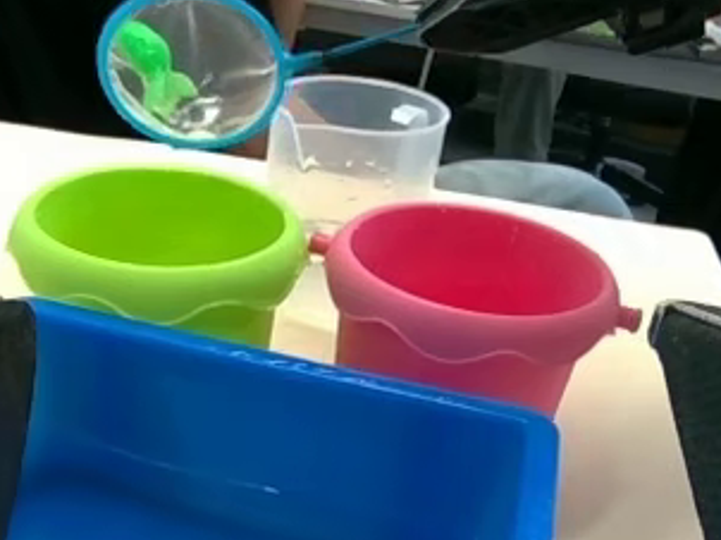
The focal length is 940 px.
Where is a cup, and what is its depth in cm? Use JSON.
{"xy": [180, 249], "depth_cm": 44.3}
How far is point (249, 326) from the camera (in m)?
0.362
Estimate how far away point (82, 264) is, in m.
0.341
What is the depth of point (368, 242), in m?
0.404
